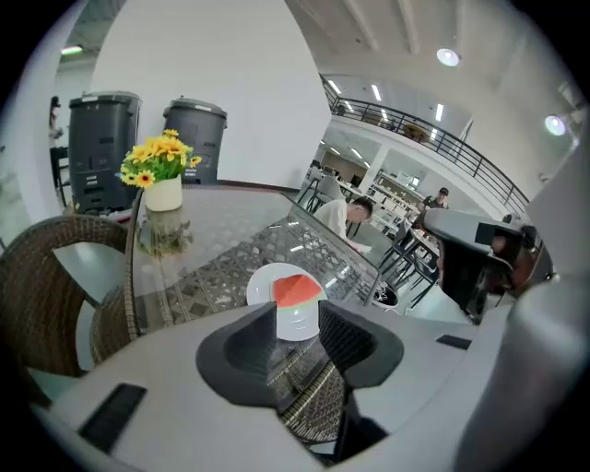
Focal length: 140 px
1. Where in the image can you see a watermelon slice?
(298, 289)
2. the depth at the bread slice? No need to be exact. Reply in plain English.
I can't tell, because I don't see any bread slice.
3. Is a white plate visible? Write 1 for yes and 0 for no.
1
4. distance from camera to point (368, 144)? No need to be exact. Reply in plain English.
I'd estimate 373 cm.
